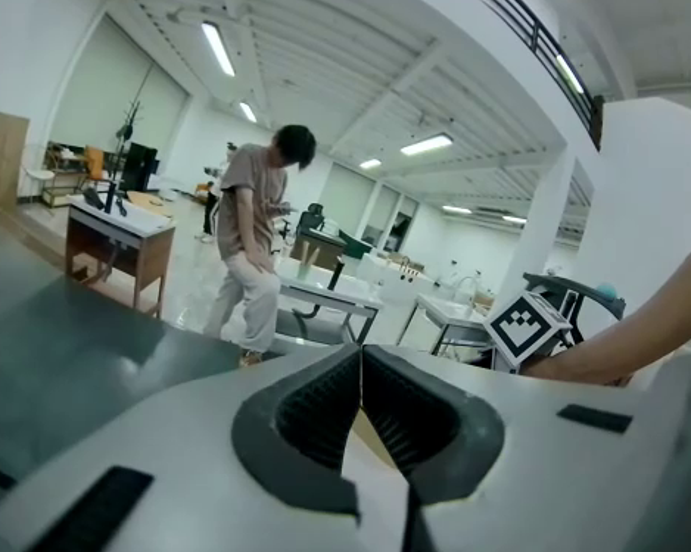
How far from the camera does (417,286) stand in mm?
4548

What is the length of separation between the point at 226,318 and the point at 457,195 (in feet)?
16.802

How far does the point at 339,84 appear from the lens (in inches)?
94.83

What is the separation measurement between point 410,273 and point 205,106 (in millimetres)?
5984

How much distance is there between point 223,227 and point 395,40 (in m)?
2.159

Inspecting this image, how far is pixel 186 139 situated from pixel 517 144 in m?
6.480

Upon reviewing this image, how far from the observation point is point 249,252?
105.8cm

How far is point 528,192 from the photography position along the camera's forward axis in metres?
3.036

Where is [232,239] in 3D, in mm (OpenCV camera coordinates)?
(-590, -176, 1083)

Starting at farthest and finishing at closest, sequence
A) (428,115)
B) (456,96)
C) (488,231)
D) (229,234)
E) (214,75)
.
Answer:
(488,231) > (214,75) > (428,115) > (456,96) > (229,234)

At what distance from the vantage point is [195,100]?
3665 millimetres

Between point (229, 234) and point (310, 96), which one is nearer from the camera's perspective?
point (229, 234)

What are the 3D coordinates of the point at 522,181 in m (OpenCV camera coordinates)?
(2.979, -1.483, 2.875)

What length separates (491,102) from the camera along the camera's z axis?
1581 mm

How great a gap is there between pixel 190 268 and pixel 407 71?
3.142 m

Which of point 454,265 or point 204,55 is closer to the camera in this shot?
point 204,55

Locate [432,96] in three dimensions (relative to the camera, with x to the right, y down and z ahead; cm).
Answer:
(100.7, -206.1, 195.0)

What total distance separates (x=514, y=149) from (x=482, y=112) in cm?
81.6

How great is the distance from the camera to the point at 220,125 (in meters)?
4.049

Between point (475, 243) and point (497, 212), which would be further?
point (475, 243)

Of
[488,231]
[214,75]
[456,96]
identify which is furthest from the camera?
[488,231]

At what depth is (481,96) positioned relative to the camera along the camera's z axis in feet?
5.152

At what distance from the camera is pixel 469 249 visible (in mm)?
5016
